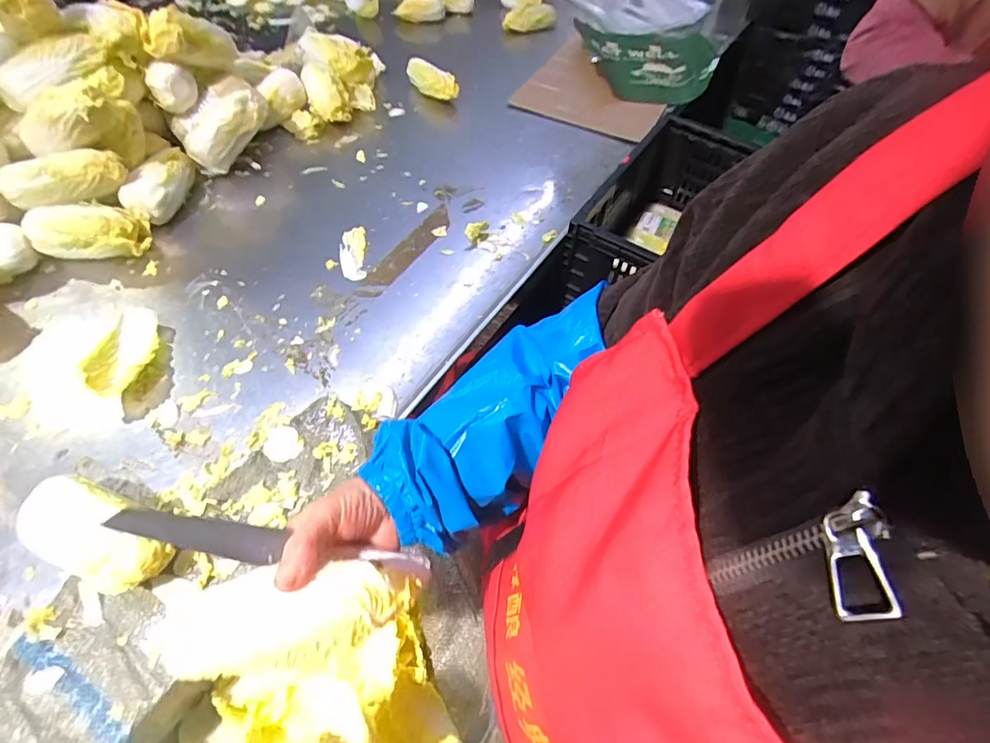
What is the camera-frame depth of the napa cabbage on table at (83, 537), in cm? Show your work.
Edge pixels: (27, 496), (161, 573)
Physical size across the line of sight ≈ 15.0 cm
Size in the image = √((161 − 27)² + (573 − 496)²) = 155 px
Focal length ≈ 500 px
Depth = focal length × physical size ÷ size in the image = 500 × 15.0 ÷ 155 = 48.4 cm
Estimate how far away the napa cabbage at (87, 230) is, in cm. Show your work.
Edge pixels: (24, 235), (150, 226)
Physical size across the line of sight ≈ 17.4 cm
Size in the image = √((150 − 24)² + (235 − 226)²) = 126 px
Depth = focal length × physical size ÷ size in the image = 500 × 17.4 ÷ 126 = 69.0 cm
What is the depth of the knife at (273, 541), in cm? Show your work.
Edge pixels: (105, 520), (428, 574)
Physical size across the line of sight ≈ 22.0 cm
Size in the image = √((428 − 105)² + (574 − 520)²) = 327 px
Depth = focal length × physical size ÷ size in the image = 500 × 22.0 ÷ 327 = 33.6 cm
